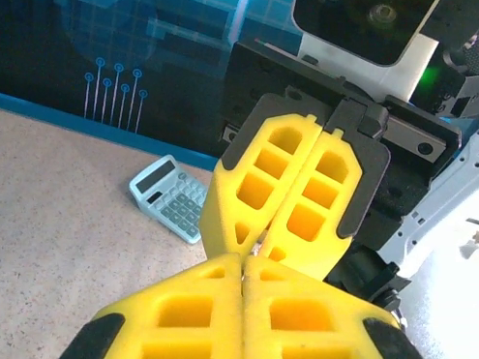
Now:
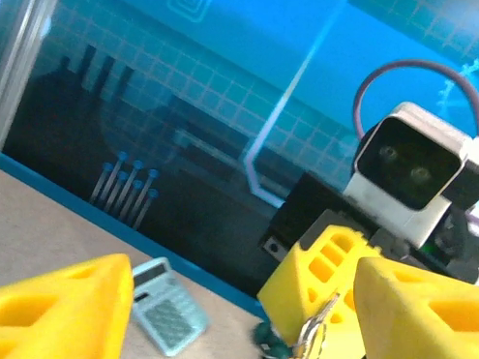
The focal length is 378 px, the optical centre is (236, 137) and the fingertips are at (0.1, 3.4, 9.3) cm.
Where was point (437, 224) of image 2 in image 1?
[428, 66]
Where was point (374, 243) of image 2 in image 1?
[331, 127]
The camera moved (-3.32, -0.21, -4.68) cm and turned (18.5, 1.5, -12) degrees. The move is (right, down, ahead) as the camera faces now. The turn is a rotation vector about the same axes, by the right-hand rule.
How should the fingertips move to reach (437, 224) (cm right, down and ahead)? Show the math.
Same point in image 1: (428, 66)
Lens distortion: too large to triangulate
Depth ≈ 28.8 cm
Right of the camera ≈ 15.5 cm
Down from the camera ≈ 6.7 cm
From the fingertips = (right, down, depth) − fingertips = (15.5, 6.7, 28.8) − (0.1, 3.4, 9.3) = (15.4, 3.3, 19.5) cm
Between the fingers? no
